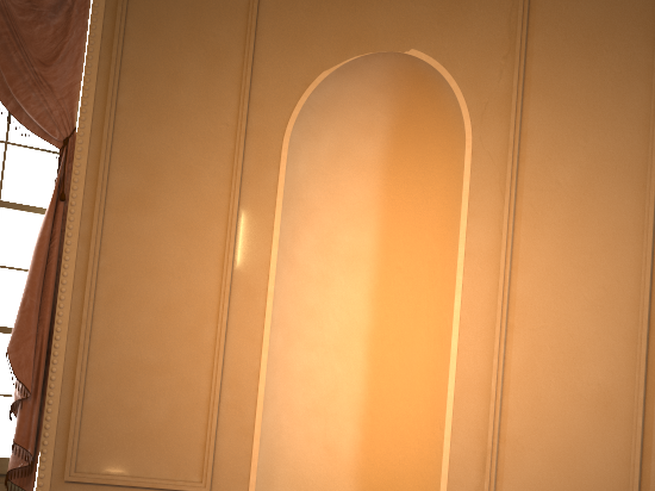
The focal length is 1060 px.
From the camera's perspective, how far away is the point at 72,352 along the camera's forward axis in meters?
5.14

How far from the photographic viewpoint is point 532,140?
4.73 metres

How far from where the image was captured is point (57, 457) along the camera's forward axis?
5.04 meters

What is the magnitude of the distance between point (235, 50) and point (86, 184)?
0.99m

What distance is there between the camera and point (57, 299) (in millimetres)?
5177

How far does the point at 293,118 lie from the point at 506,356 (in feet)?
5.27

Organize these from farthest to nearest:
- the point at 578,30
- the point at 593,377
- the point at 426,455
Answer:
the point at 426,455 → the point at 578,30 → the point at 593,377

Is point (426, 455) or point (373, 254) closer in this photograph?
point (426, 455)

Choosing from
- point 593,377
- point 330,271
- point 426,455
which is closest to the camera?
point 593,377

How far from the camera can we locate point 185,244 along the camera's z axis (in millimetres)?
5227

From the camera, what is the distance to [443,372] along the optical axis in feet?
16.6

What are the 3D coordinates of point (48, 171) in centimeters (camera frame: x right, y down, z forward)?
(-141, -37, 552)

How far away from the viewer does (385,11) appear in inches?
206

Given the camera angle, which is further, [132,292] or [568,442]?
[132,292]

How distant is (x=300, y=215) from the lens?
534cm

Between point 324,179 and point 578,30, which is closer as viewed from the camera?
point 578,30

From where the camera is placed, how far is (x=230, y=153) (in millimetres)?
5296

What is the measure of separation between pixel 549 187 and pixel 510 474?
1267 mm

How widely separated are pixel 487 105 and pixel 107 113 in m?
1.87

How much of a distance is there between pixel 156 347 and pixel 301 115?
1340 millimetres

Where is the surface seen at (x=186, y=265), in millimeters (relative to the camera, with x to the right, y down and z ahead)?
(-685, 99, 5208)

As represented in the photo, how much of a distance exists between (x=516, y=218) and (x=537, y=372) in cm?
70

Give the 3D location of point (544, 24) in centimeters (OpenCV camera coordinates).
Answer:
(98, -99, 483)
